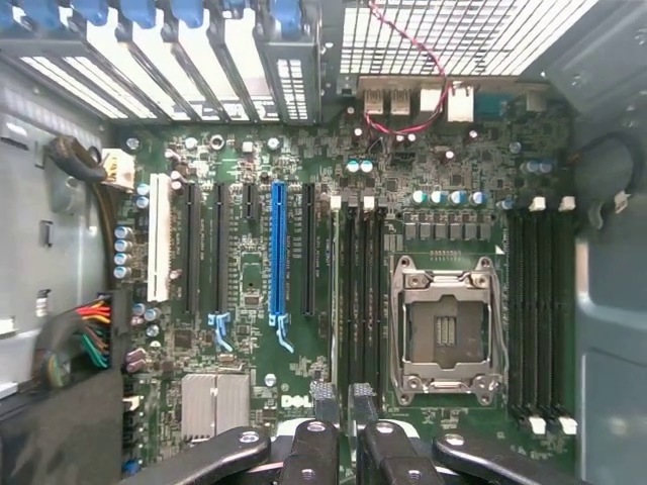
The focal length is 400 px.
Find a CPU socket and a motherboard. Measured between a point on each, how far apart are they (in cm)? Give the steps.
CPU socket: pixel (446, 330), depth: about 27.6 cm
Motherboard: pixel (340, 253), depth: about 27.9 cm
Gap across the image: about 9.1 cm
Depth gap = 27.9 - 27.6 = 0.3 cm
Distance = sqrt(gap across the image^2 + depth gap^2) = sqrt(9.1^2 + 0.3^2) = 9.1 cm
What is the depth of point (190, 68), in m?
0.20
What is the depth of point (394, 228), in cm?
28.0
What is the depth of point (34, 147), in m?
0.21
